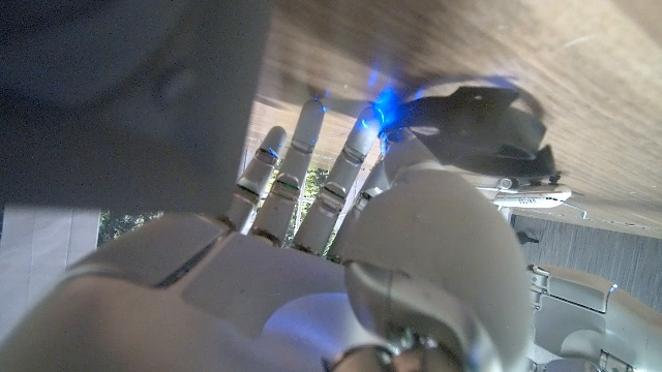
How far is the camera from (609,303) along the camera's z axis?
0.722 ft

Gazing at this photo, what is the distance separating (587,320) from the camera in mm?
228

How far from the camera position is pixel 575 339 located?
0.233m

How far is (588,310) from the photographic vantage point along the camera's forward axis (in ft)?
0.749

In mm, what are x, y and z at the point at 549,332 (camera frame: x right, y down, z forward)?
(227, 135, 245)

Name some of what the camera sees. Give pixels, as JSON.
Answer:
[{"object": "strap", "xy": [485, 118]}]

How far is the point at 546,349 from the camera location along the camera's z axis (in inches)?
9.64

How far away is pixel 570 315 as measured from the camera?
0.774 feet

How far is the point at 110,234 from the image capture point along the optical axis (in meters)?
0.542

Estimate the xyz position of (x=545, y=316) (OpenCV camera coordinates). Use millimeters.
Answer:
(226, 121, 248)

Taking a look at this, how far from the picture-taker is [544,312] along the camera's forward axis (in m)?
0.249
